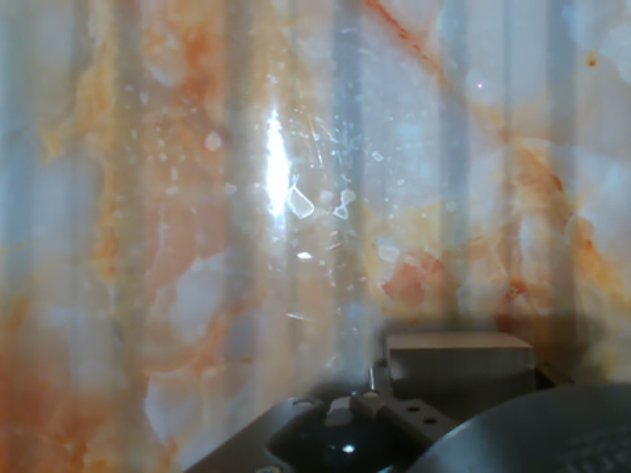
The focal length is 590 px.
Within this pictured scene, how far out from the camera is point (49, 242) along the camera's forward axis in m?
0.26

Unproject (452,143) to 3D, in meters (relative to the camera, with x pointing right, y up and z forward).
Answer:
(0.058, 0.039, 0.248)

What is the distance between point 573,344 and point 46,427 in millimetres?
222

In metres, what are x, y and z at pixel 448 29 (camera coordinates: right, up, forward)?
(0.056, 0.087, 0.249)

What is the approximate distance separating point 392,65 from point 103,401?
0.606 ft

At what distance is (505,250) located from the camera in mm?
246

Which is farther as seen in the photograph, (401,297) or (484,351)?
(401,297)

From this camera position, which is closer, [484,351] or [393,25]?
[484,351]

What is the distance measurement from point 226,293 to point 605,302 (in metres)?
0.16

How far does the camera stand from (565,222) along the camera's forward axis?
9.64 inches

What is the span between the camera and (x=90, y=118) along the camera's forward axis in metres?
0.26

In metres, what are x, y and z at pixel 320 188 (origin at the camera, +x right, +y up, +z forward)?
(0.002, 0.020, 0.250)

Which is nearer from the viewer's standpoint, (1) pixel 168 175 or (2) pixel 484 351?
(2) pixel 484 351

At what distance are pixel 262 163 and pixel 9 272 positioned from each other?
0.11m

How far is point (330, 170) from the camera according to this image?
0.821ft

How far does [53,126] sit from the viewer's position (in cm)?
25.6

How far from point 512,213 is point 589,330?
5.9cm

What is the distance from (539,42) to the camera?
0.809 ft

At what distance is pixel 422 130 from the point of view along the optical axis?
248 millimetres

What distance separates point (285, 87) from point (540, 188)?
0.12 meters

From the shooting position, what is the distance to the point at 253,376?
25.1 centimetres
